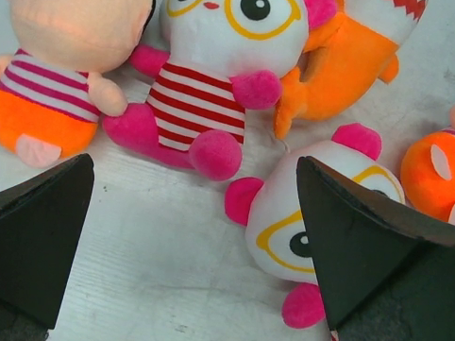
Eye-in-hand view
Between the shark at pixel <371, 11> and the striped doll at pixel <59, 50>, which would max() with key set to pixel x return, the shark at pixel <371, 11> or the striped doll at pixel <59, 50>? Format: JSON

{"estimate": "the shark"}

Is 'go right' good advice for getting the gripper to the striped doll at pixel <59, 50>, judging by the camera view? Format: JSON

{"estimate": "no"}

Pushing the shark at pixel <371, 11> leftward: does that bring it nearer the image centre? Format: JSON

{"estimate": "yes"}

